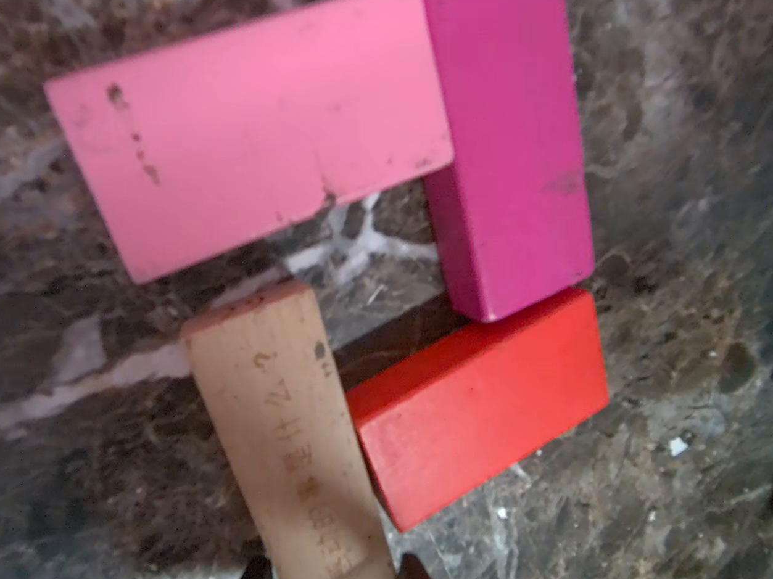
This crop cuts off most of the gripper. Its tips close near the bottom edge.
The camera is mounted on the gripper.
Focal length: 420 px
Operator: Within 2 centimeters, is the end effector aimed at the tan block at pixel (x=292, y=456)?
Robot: no
